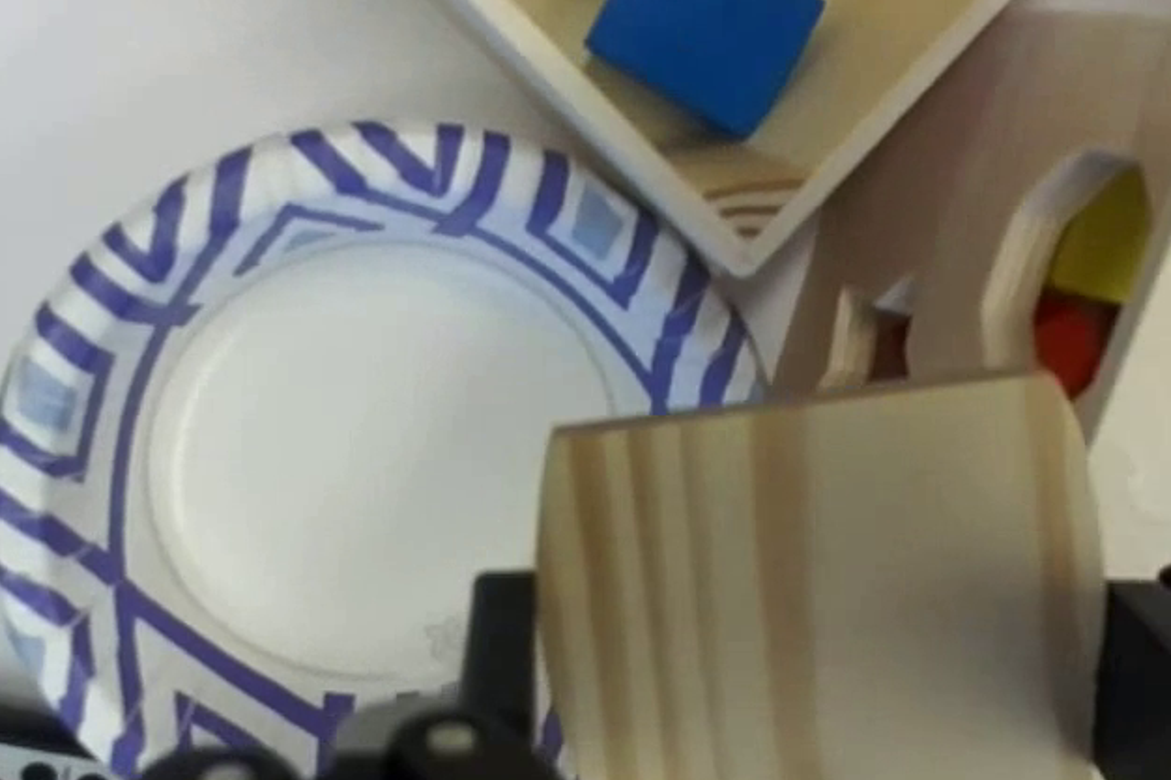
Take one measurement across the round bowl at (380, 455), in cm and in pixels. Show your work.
Physical size ≈ 13.6 cm
Edges: (38, 680), (581, 171)
Size in the image = √((581 - 38)² + (680 - 171)²) = 744 px
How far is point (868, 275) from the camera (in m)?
0.276
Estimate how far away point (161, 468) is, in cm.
27.3
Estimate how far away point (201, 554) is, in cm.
27.9
